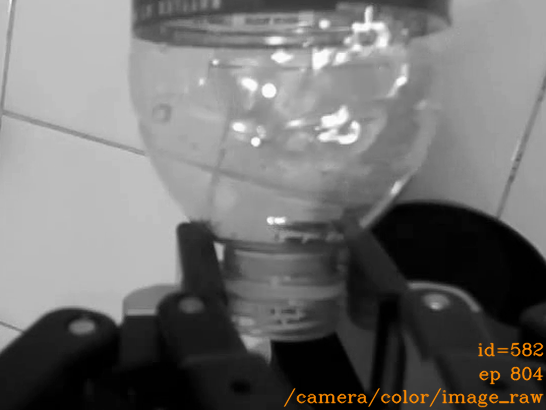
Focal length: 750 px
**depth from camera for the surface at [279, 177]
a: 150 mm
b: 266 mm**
a

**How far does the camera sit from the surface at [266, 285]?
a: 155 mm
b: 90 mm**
a

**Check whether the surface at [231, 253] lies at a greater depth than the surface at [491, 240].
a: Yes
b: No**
b

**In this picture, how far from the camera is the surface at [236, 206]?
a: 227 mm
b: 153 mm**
b

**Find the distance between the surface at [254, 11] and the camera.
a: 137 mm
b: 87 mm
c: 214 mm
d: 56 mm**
a

